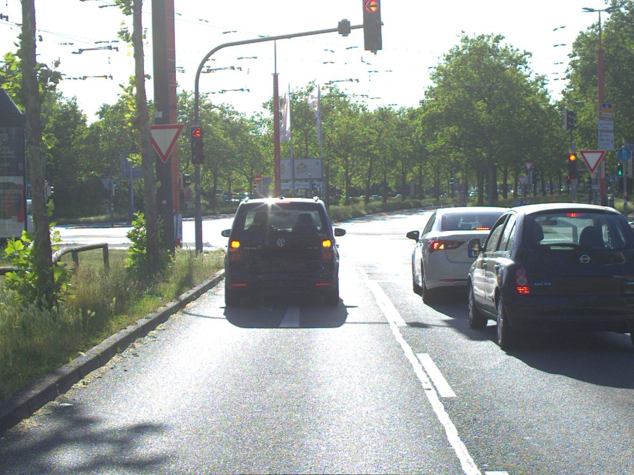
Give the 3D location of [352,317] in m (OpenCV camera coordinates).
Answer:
(0.48, 1.07, 18.40)

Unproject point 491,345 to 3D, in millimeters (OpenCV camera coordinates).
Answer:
(1913, 1179, 14906)

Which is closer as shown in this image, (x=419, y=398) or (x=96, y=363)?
(x=419, y=398)

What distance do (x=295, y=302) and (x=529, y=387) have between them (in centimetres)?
973

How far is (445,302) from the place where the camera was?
20818mm

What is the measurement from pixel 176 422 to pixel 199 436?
0.46m

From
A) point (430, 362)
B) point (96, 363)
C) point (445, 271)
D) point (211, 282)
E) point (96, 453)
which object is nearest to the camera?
point (96, 453)

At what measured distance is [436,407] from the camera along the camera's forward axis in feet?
33.6

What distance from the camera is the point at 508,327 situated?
14308 millimetres

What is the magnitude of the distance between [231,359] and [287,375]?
1419mm

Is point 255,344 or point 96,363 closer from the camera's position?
point 96,363

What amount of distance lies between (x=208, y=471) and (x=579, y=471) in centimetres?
215

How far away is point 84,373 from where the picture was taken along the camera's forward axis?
1122cm

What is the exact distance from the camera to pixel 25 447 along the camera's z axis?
854 cm

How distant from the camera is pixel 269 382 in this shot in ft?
38.0

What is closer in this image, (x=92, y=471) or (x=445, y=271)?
(x=92, y=471)

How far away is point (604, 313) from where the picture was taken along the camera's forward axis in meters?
13.7

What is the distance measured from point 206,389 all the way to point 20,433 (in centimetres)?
252

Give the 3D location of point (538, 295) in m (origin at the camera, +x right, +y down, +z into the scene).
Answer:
(2.25, 0.59, 13.82)

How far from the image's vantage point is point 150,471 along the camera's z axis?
7781 mm

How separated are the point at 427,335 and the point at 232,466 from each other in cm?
789

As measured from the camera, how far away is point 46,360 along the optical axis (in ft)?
39.1

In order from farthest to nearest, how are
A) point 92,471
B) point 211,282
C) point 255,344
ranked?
point 211,282 > point 255,344 > point 92,471
